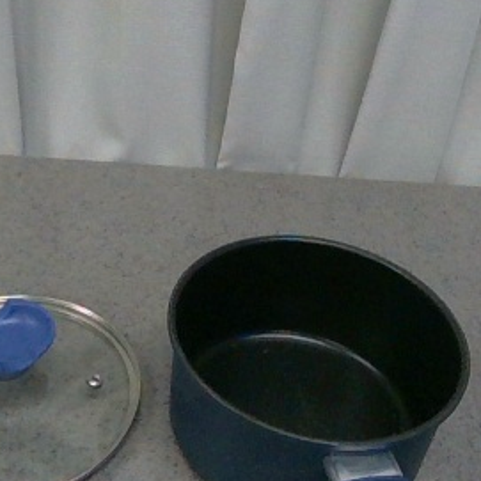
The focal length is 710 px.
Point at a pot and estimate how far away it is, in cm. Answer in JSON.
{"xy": [322, 366], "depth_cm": 48.4}
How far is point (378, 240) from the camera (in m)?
0.634
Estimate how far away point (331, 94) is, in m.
0.680
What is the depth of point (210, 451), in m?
0.385
